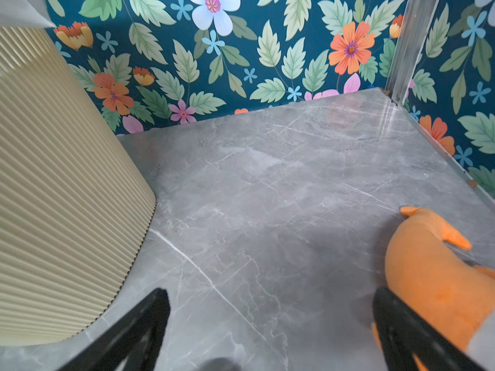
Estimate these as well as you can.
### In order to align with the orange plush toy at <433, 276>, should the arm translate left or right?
Right for the orange plush toy at <433, 276>.

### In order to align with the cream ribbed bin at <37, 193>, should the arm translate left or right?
Left for the cream ribbed bin at <37, 193>.

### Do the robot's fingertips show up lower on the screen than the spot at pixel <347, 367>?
No.

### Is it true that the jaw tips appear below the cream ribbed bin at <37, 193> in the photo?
Yes.

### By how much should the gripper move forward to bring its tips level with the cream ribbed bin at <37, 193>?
The cream ribbed bin at <37, 193> is 7.5 cm ahead.

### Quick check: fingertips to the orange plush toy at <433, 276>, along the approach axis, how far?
4.5 cm in the pointing direction.

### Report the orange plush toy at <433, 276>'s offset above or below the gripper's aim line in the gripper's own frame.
For the arm to point straight at the orange plush toy at <433, 276>, its up/down shift in the gripper's frame is 3.9 cm down.

